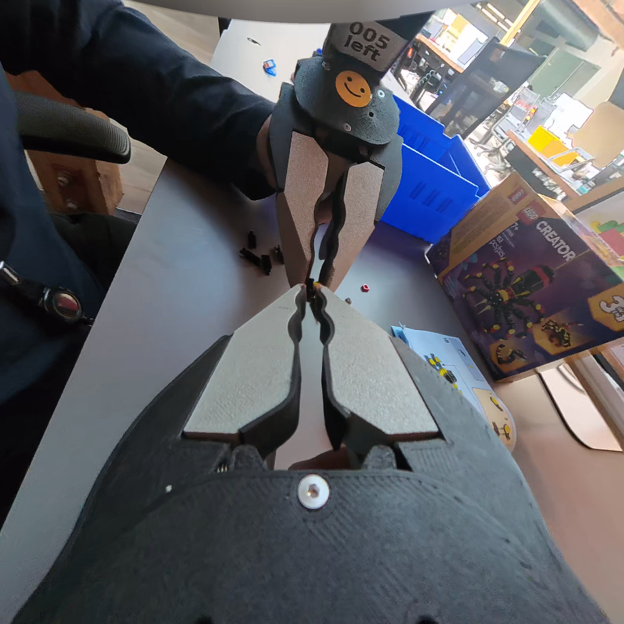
Looking at this photo, what's the depth of the lego box at (526, 287)?
Options: 14.7 cm | 51.9 cm | 27.6 cm | 7.8 cm
-> 27.6 cm
Compute the depth of the red stud at (364, 288) in camera coordinates.
Options: 15.2 cm | 29.7 cm
-> 29.7 cm
Checking: how far is the blue bin at (429, 182) from the red stud at (364, 288)?
Options: 17.2 cm | 37.6 cm
-> 17.2 cm
